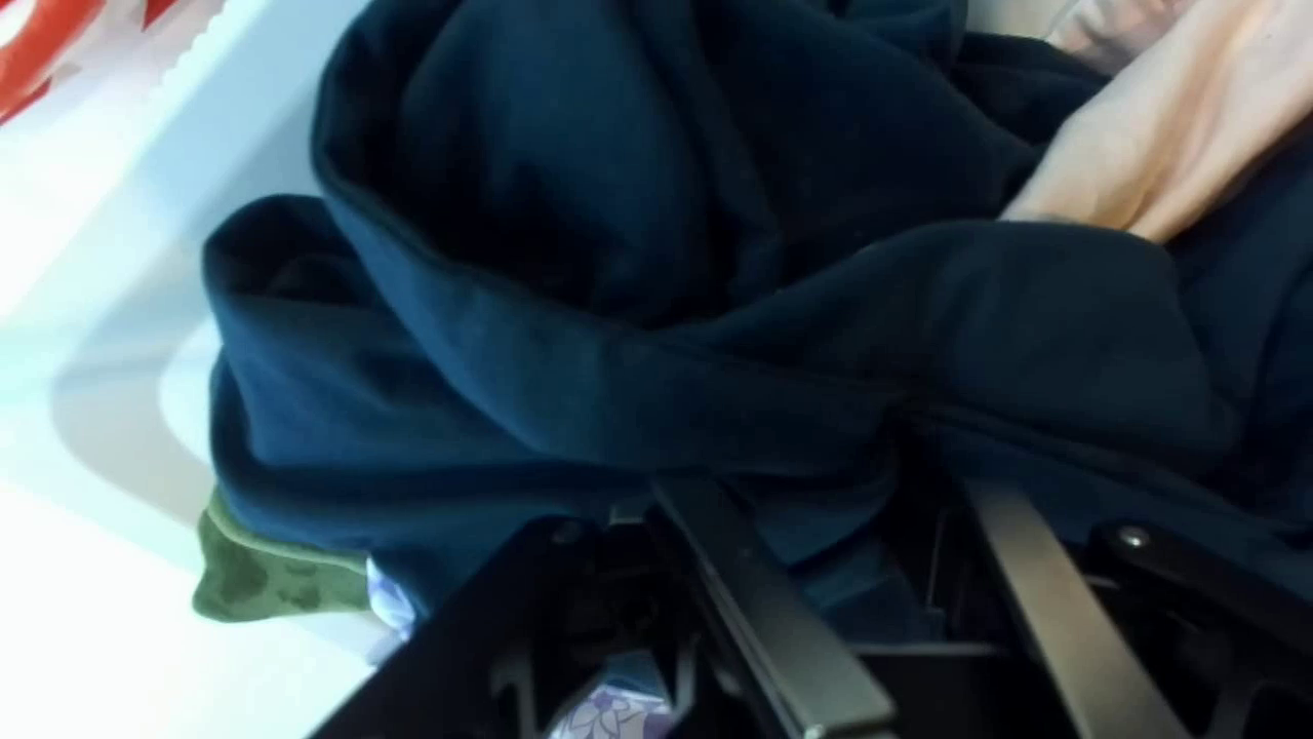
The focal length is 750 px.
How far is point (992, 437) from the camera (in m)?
0.128
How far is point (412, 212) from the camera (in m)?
0.130
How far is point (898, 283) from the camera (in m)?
0.125
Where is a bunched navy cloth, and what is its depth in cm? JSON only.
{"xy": [574, 379], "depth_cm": 11.5}
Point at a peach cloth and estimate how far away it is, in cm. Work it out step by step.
Position in the image: (1150, 145)
Edges: (1122, 71), (1232, 189)
Apparent size = sqrt((1232 - 1122)^2 + (189 - 71)^2) = 161 px
Actual size: about 3.8 cm
Depth = focal length * actual size / apparent size = 750 * 3.8 / 161 = 17.7 cm
